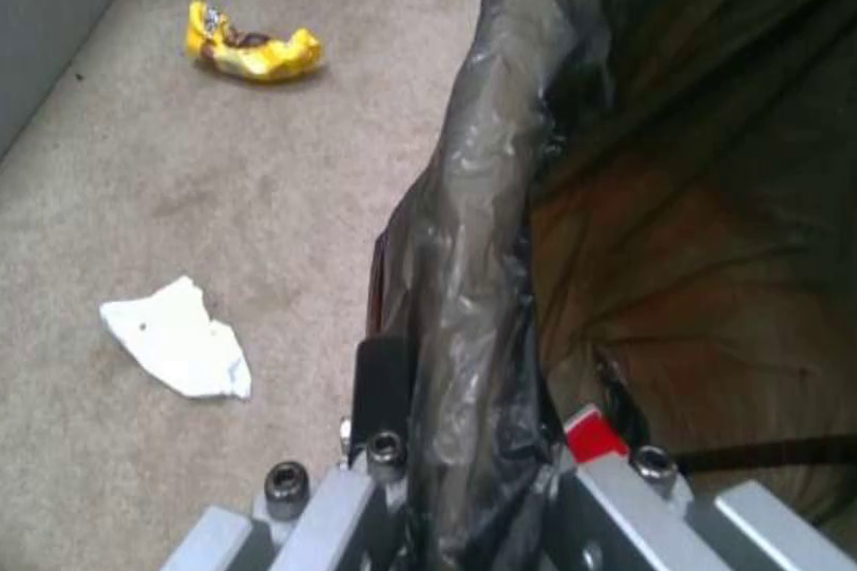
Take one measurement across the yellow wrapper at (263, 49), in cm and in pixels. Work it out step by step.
Actual span ≈ 17.0 cm
Opposite edges: (188, 29), (317, 65)
Apparent span = √((317 − 188)² + (65 − 29)²) = 134 px
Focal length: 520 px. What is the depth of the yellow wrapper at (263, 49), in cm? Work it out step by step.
Depth = focal length × actual span / apparent span = 520 × 17.0 / 134 = 66.0 cm
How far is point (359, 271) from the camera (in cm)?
51.8
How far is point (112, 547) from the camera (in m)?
0.368
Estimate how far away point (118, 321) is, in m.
0.436
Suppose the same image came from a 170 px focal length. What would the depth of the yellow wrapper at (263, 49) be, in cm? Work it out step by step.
Depth = focal length × actual span / apparent span = 170 × 17.0 / 134 = 21.6 cm
